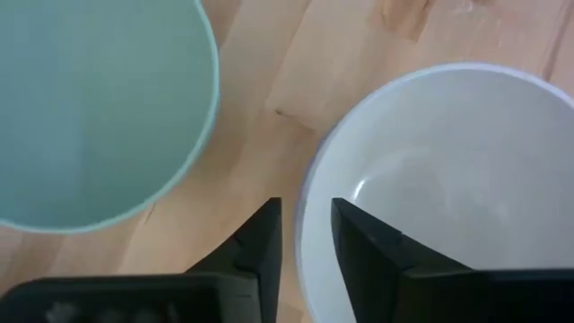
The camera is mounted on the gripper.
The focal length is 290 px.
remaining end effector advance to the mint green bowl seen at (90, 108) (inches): 3.9
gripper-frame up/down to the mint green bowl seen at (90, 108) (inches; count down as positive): -0.8
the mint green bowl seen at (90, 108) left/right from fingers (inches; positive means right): -5.6
